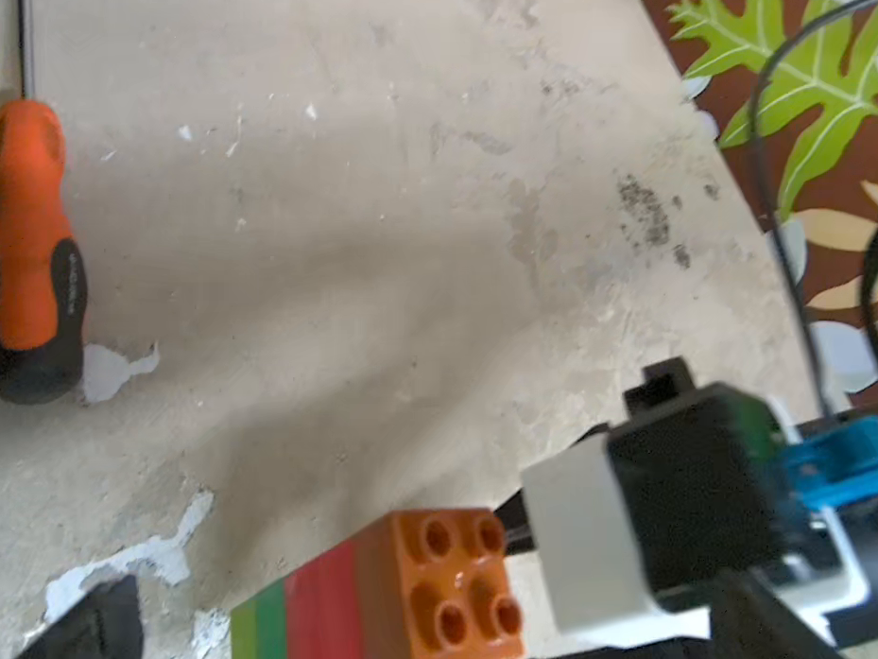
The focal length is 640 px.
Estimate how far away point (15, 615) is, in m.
0.205
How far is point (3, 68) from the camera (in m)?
0.267
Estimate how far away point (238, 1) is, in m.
0.351
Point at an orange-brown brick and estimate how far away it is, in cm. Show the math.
Position in the image: (437, 608)
Edge pixels: (359, 607), (510, 590)
Apparent span = √((510 - 359)² + (607 - 590)²) = 152 px
Actual span ≈ 3.5 cm
Distance from the camera = focal length · actual span / apparent span = 640 · 3.5 / 152 = 14.7 cm
